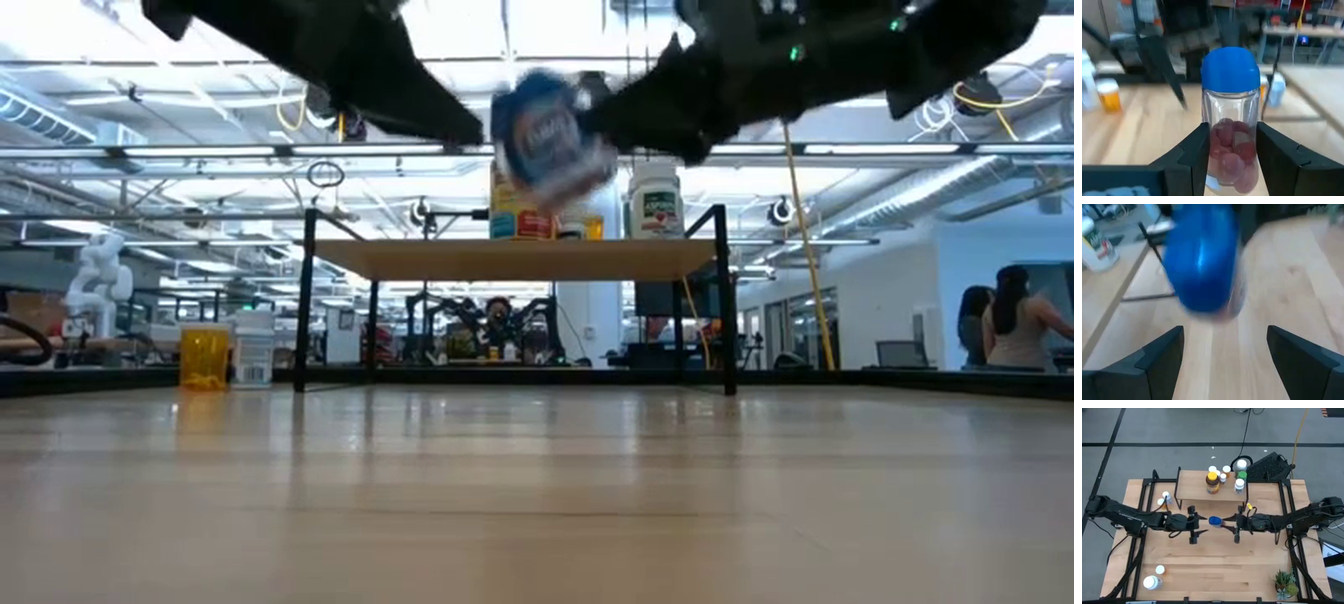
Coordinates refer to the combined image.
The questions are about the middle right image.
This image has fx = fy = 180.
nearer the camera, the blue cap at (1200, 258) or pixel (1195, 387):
the blue cap at (1200, 258)
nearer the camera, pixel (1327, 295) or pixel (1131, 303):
pixel (1327, 295)
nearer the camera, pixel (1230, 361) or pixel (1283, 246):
pixel (1230, 361)
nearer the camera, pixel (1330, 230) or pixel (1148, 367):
pixel (1148, 367)
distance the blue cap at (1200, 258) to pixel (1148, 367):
4 centimeters
